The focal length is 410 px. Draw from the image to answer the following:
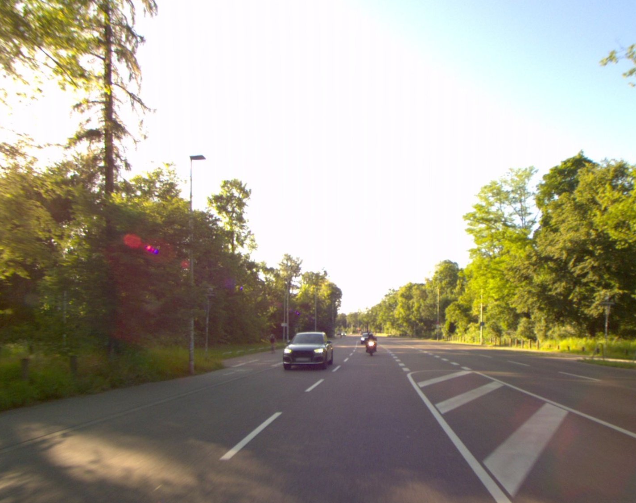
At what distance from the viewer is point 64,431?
7.04m

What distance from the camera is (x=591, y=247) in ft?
103

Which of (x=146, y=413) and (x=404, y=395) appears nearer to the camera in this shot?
(x=146, y=413)

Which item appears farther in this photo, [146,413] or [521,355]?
[521,355]

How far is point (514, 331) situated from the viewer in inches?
1811

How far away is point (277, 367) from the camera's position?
19661 millimetres

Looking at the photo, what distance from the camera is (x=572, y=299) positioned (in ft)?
113

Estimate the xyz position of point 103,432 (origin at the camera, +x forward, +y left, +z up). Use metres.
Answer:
(6.91, 3.71, -3.14)

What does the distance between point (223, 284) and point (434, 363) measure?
22.3m

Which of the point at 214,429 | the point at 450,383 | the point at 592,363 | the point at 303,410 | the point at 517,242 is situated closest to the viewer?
the point at 214,429

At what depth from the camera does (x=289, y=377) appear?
15070mm

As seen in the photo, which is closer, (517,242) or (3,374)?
(3,374)

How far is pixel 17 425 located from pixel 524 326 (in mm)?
44004

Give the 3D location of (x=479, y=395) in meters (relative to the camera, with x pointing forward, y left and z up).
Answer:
(9.61, -4.17, -3.66)

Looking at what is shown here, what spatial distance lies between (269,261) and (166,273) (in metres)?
61.9

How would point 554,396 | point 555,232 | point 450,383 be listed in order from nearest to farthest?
point 554,396 < point 450,383 < point 555,232

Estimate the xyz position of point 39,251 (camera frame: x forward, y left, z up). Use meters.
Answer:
(11.91, 7.40, -0.14)

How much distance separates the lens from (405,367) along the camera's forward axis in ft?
58.0

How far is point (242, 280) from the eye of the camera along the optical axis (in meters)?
44.7

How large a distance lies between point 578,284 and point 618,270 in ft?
14.0

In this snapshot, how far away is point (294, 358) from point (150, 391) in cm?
651

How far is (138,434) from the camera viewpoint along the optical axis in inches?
264

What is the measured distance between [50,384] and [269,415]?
5.51m
